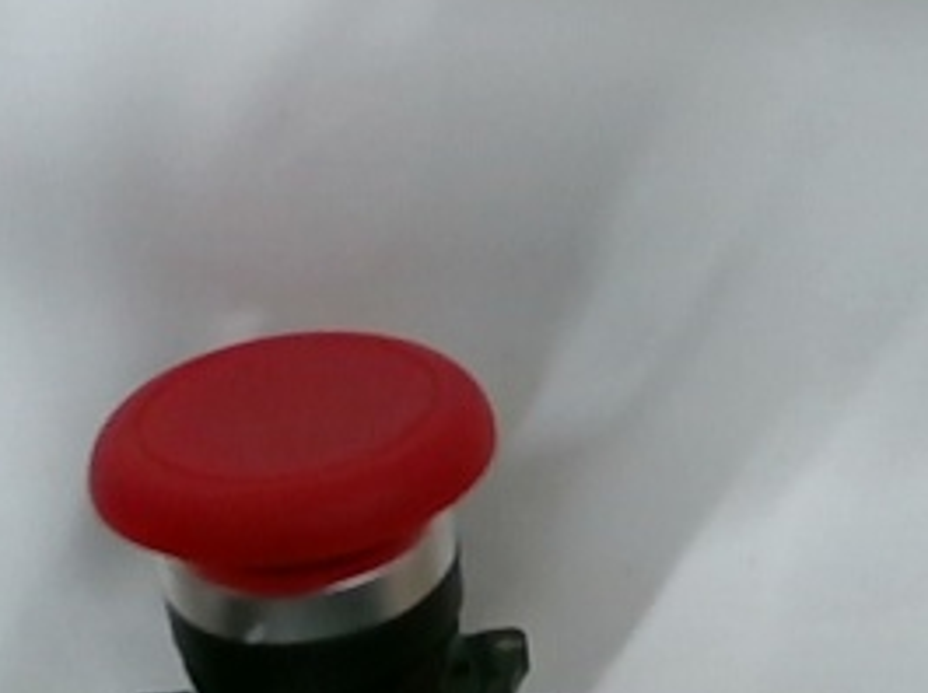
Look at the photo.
the red cap at (278, 463) width estimate - 3.9cm.
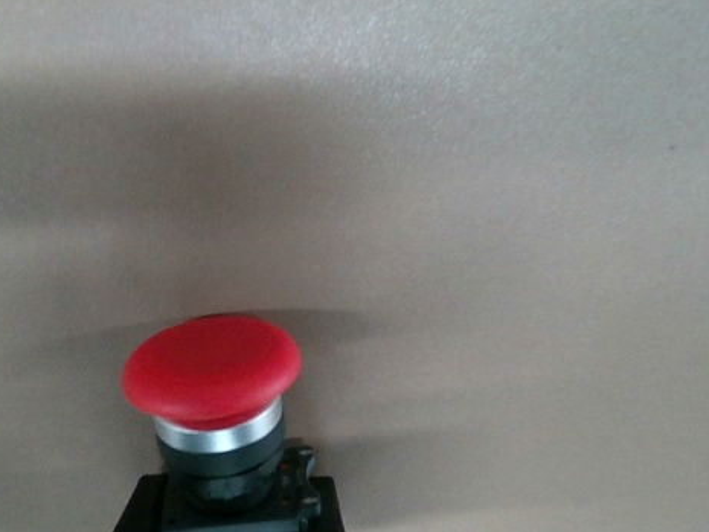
the red button at (208, 372) width estimate - 3.9cm.
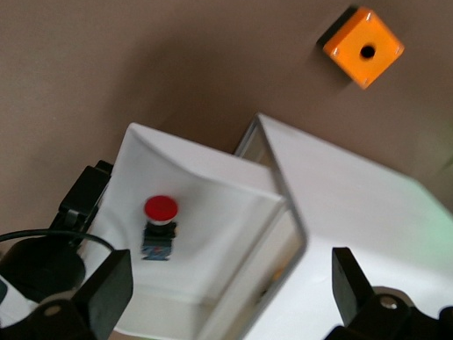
the orange box at (359, 41) width estimate - 9.4cm.
